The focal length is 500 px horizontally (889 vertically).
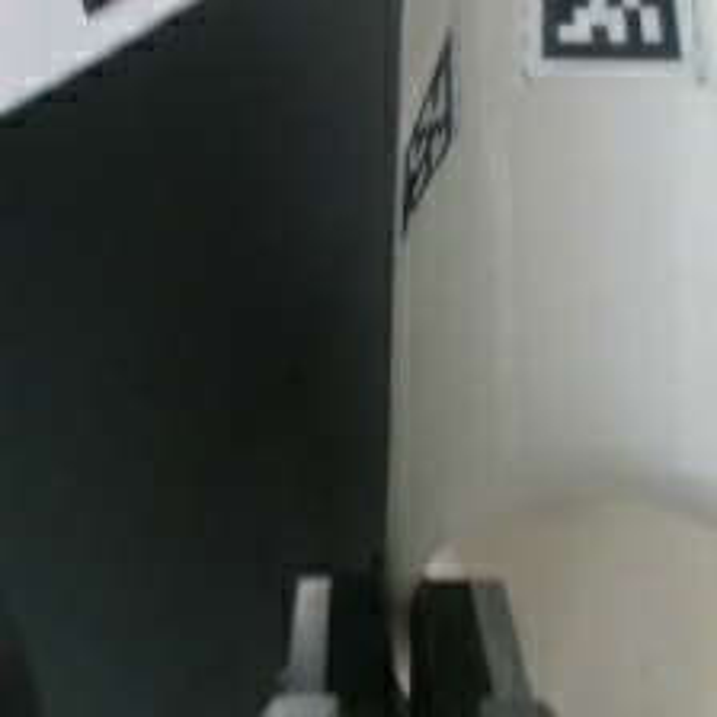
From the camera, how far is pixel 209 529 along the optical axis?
26.7cm

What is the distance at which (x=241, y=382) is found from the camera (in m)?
0.27

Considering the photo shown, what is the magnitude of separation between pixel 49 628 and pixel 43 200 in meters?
0.12

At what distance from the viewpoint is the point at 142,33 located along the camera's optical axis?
0.25 m

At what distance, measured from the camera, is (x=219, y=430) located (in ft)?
0.87

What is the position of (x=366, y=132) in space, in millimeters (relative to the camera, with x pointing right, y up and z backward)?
(2, 65, -267)

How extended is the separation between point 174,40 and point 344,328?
117 mm

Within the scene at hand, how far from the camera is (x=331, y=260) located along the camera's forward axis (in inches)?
10.54

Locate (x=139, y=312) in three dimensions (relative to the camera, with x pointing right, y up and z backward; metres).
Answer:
(-0.114, 0.012, -0.257)

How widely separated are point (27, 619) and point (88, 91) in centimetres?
15.3

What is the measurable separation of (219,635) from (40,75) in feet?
0.59

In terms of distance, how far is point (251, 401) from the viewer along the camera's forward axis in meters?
0.27

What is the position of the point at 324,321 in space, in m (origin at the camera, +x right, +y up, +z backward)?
(-0.021, 0.009, -0.269)

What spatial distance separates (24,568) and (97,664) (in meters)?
0.05

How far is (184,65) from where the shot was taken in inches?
9.99

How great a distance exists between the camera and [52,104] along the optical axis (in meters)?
0.25

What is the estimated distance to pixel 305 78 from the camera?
0.859 ft

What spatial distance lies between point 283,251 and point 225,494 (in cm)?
7.8
